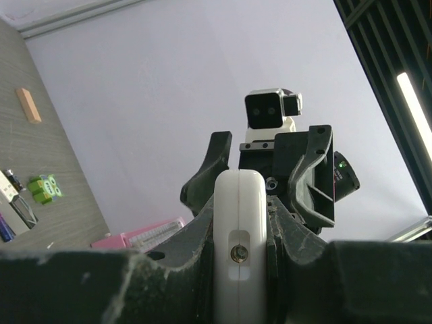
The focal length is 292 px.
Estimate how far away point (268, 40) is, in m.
0.93
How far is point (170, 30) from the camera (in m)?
0.88
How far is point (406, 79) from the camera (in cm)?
232.4
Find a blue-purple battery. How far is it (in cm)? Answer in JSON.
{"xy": [3, 228], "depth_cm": 41.2}
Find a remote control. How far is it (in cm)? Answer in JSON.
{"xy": [238, 222], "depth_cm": 8.7}
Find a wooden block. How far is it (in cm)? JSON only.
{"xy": [29, 105], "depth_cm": 62.2}
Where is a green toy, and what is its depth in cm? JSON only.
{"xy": [45, 188], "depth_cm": 53.7}
